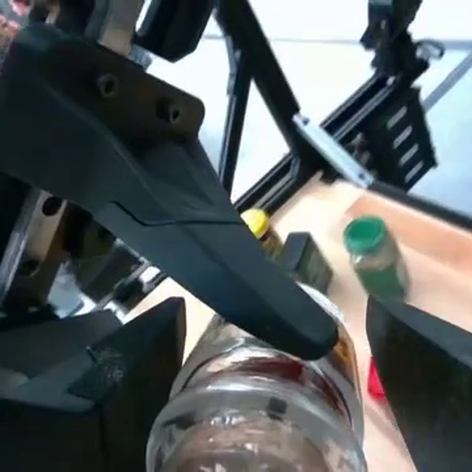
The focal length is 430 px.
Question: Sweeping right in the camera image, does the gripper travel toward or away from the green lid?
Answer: Toward.

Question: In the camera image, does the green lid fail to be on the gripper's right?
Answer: No.

